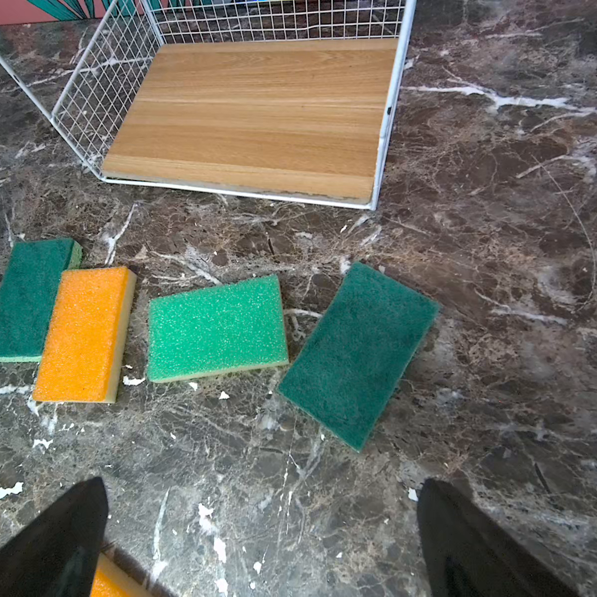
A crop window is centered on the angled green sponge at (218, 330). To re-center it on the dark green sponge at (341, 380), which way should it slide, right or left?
right
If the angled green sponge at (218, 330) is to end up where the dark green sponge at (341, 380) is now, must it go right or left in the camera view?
right
